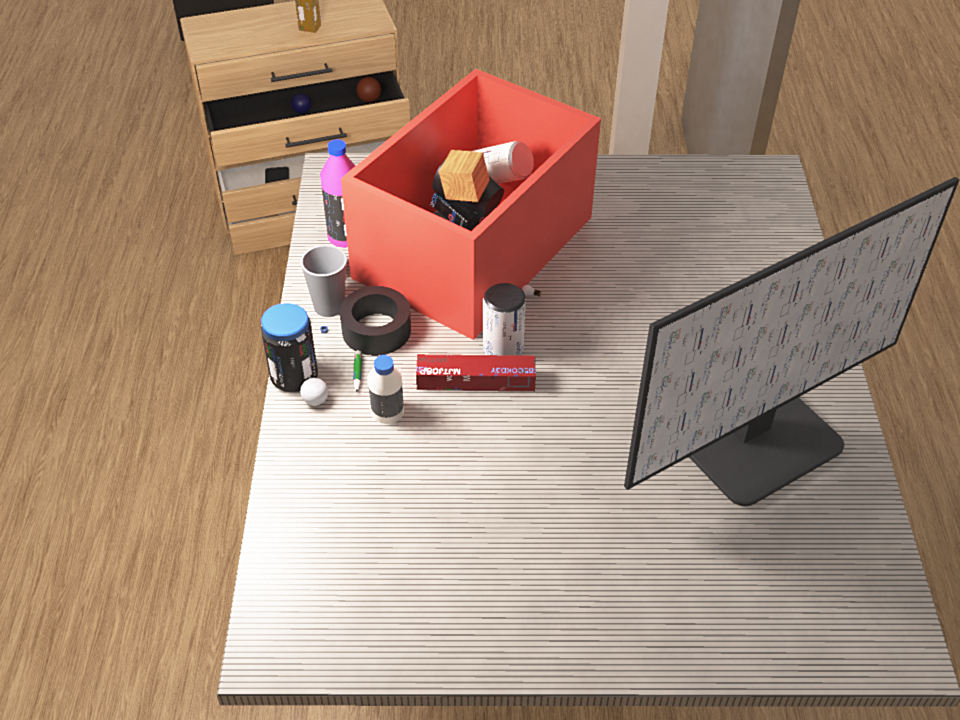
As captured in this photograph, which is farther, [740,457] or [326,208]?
[326,208]

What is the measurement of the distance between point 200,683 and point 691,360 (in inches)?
54.35

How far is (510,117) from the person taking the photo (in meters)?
2.097

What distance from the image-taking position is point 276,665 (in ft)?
5.049

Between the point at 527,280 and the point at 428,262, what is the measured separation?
8.69 inches

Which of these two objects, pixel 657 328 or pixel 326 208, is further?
pixel 326 208

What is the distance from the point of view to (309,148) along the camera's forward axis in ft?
9.921

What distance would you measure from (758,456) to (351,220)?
0.754 meters

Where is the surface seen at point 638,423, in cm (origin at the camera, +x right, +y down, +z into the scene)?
(20.8, 8.3, 153.6)

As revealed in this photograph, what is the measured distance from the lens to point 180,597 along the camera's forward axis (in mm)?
2517

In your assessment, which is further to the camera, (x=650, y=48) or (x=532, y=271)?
(x=650, y=48)

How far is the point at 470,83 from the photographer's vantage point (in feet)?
6.796

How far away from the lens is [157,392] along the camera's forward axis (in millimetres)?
2913

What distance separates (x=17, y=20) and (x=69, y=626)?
2.483 meters

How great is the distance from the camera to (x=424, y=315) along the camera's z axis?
6.497ft

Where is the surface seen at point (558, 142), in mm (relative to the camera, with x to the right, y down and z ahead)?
(138, -384, 2067)

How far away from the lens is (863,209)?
134.08 inches
